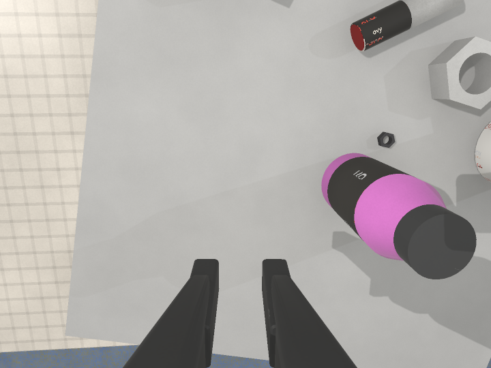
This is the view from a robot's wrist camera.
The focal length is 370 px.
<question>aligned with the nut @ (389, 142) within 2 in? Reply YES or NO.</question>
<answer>NO</answer>
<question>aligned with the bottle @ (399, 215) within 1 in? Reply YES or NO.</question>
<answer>NO</answer>
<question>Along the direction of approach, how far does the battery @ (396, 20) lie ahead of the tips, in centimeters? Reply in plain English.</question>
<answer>In the pointing direction, the distance still to close between the jaws and the battery @ (396, 20) is 11.7 cm.</answer>
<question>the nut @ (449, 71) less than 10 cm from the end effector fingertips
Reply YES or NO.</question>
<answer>NO</answer>
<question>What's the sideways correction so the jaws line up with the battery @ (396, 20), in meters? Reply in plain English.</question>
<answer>The left/right displacement of the battery @ (396, 20) relative to the tool tip is 0.092 m right.</answer>
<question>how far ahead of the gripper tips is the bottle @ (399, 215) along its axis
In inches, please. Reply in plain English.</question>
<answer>To be level with the bottle @ (399, 215), the gripper must still advance 1.6 in.</answer>
